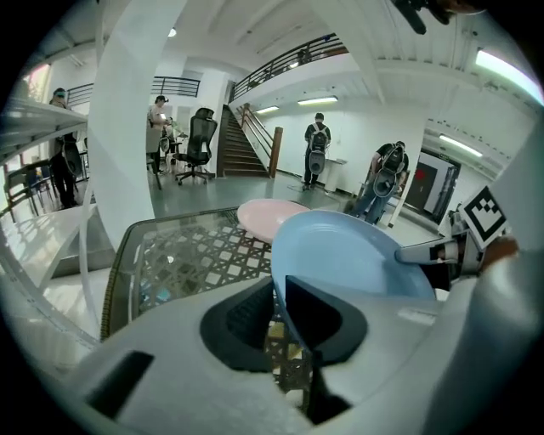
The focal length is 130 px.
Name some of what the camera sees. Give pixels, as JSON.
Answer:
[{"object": "thick white pillar", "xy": [127, 127]}]

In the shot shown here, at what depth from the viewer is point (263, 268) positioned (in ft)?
0.802

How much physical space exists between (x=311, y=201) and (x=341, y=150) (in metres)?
2.042

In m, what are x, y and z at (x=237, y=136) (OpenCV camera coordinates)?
(-1.205, -2.399, 3.478)

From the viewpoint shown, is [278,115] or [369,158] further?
[278,115]

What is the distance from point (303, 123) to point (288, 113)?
0.849m

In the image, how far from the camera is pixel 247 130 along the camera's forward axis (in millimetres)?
4004

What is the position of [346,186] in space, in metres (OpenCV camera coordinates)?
(1.760, -0.697, 2.950)

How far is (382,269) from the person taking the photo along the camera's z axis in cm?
13.6

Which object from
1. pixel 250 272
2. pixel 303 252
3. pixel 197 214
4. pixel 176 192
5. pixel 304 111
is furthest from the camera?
pixel 304 111

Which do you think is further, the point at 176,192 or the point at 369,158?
the point at 369,158

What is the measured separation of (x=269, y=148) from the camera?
334.5 centimetres

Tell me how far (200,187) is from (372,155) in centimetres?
348.7

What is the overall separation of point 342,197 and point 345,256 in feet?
9.284

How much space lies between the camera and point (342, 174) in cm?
297.8

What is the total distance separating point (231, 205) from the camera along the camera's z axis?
1.356 metres

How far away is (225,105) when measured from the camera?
443.0 centimetres

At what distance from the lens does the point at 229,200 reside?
1.477 meters
